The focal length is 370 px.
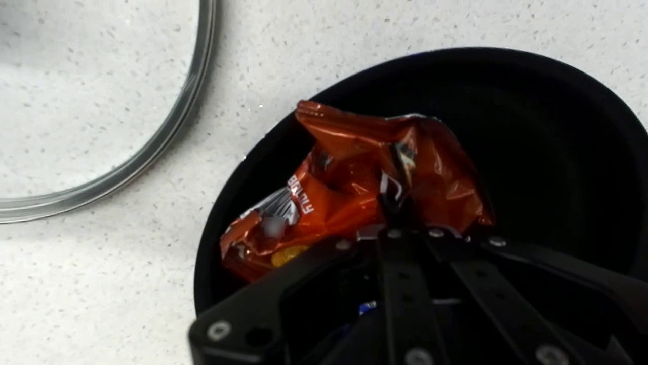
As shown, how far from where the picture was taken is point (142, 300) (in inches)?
10.65

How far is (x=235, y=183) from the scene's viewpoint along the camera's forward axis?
0.178 m

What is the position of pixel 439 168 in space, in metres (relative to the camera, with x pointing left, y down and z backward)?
(-0.045, -0.004, -0.150)

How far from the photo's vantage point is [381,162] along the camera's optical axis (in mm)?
149

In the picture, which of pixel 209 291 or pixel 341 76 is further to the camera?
pixel 341 76

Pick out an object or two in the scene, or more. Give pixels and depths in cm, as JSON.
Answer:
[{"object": "crumpled red-orange snack bag", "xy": [343, 203], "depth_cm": 15.6}]

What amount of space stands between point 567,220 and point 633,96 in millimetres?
94

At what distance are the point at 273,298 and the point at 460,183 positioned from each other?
0.094 metres

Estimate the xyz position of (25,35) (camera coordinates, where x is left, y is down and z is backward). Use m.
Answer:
(0.161, -0.076, -0.196)

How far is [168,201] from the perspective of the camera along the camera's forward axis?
0.795ft

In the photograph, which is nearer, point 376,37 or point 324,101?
point 324,101

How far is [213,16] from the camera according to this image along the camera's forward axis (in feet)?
0.663

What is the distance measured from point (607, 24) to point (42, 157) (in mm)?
355

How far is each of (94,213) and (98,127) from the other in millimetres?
59

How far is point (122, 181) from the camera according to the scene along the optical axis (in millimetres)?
224

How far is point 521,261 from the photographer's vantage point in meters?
0.110

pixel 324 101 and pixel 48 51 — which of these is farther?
pixel 48 51

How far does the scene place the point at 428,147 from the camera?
14.9 centimetres
